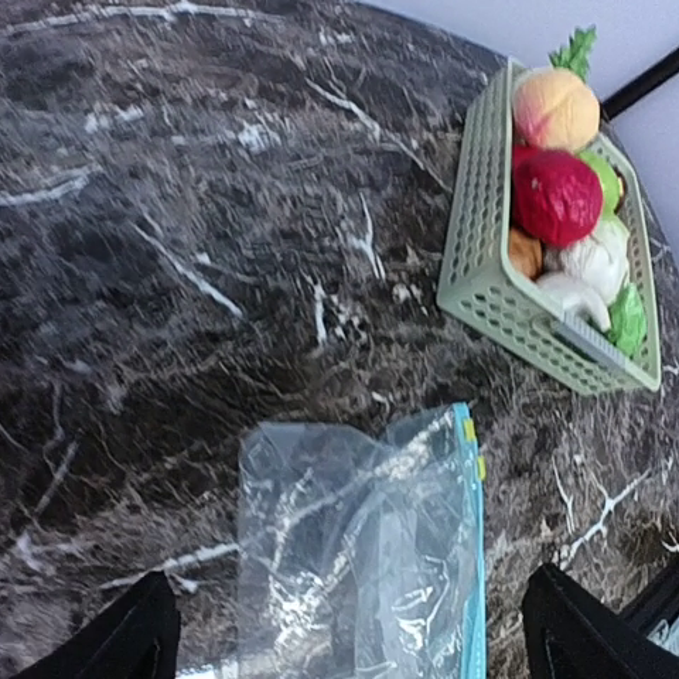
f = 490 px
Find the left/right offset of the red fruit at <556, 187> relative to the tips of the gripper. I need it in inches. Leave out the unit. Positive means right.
5.6
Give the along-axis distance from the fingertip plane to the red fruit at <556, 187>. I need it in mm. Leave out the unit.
250
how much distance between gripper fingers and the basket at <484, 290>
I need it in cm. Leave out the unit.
26.3
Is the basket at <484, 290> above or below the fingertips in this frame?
above
